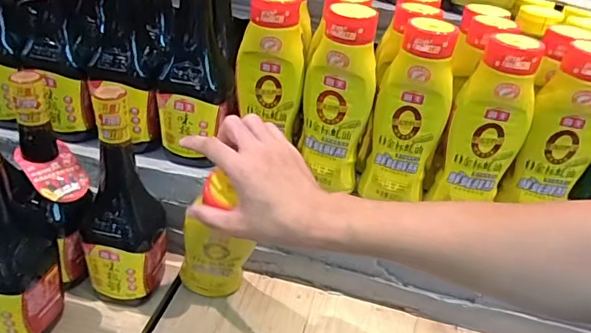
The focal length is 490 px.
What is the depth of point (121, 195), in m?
0.520
